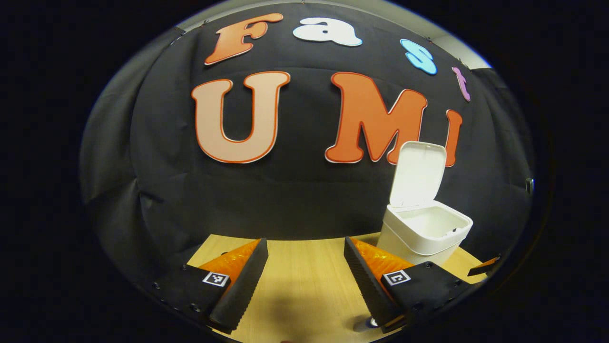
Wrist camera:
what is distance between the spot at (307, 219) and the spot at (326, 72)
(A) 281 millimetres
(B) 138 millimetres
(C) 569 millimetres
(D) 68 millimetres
C
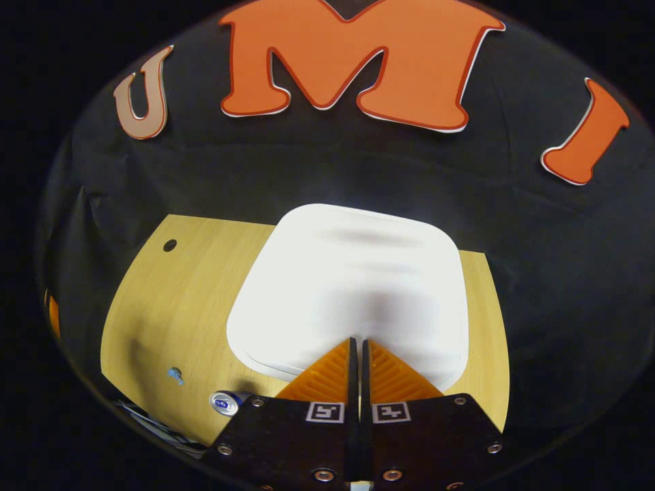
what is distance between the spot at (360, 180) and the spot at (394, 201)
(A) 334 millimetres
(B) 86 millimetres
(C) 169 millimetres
B
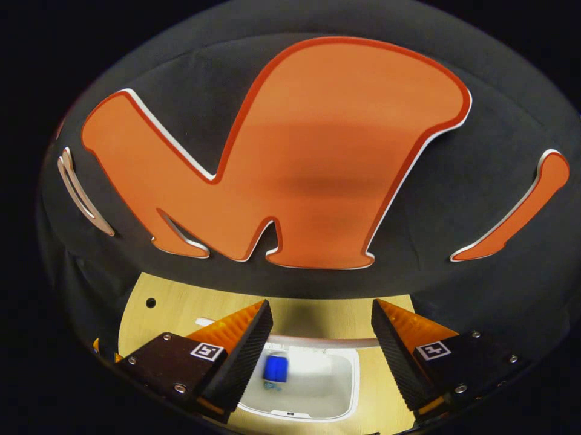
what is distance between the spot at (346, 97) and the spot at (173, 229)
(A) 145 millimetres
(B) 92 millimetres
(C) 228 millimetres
C
